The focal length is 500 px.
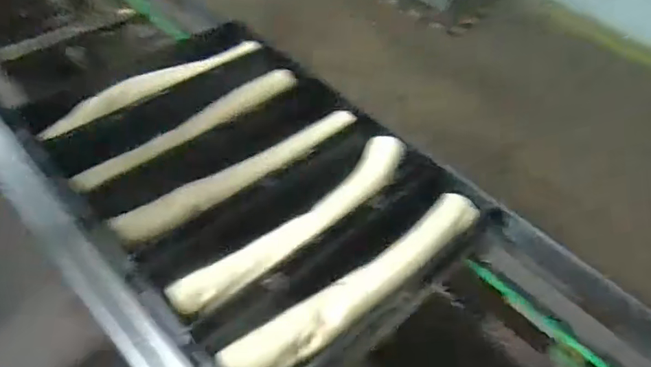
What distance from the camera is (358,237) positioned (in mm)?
585

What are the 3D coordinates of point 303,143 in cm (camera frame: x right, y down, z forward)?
(-3.0, -5.3, 67.8)

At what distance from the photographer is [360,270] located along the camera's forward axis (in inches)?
21.99

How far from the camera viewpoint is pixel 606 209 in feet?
4.764

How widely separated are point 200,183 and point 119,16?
616 mm

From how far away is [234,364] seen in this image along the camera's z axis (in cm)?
48.7

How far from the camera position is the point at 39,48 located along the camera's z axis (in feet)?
3.101

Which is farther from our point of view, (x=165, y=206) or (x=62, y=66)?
(x=62, y=66)

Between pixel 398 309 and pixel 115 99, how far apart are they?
0.476 meters

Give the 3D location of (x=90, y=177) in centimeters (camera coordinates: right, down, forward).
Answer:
(-29.6, -0.7, 63.1)

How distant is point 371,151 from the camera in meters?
0.665

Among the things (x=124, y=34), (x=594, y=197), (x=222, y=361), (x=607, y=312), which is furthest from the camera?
(x=594, y=197)

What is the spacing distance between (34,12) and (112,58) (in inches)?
33.37

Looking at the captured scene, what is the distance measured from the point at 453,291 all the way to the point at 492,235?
0.492 ft

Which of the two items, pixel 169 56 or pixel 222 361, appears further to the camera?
pixel 169 56

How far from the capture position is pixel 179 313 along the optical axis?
513 mm

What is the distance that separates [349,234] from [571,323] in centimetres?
31.7

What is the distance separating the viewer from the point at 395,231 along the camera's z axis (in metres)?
0.588

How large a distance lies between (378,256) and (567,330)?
0.918 feet

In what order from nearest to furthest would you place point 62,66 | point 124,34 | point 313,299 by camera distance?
1. point 313,299
2. point 62,66
3. point 124,34

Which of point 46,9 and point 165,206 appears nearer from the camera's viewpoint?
point 165,206

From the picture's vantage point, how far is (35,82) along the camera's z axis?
0.936 m

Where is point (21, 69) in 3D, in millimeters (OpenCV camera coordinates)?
(-557, -210, 919)
